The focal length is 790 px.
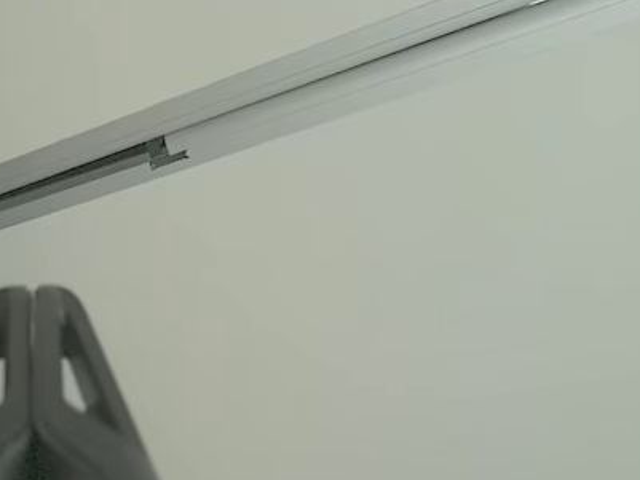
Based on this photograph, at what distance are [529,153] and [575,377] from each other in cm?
25.6

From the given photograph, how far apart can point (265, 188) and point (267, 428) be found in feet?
0.933

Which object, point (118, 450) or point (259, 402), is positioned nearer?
point (118, 450)

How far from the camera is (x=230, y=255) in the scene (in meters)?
0.788

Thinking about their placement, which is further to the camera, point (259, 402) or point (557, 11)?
point (259, 402)

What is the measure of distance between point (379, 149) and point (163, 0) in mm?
235

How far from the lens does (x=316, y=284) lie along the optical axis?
2.680 ft

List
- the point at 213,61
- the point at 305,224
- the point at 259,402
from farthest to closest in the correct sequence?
the point at 259,402, the point at 305,224, the point at 213,61

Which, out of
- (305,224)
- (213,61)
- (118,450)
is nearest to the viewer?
(118,450)

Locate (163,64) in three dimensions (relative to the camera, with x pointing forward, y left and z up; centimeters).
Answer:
(68.9, 13.2, 15.4)

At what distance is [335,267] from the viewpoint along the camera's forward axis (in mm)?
812

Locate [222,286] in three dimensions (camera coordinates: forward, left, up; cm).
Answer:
(80.2, 9.5, -4.6)

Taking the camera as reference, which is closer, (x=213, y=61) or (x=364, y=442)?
(x=213, y=61)

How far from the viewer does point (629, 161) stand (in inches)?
31.97

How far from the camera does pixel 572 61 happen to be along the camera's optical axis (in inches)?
29.93

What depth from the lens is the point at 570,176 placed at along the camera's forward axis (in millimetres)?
808

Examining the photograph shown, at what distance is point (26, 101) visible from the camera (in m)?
0.678

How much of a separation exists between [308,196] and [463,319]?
0.680 feet

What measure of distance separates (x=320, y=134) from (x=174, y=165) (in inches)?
5.17

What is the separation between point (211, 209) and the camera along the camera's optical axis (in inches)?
30.04

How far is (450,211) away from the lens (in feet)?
2.640

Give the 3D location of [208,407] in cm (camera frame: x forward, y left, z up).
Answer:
(86.6, 11.7, -18.3)

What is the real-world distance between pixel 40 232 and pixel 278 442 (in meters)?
0.358
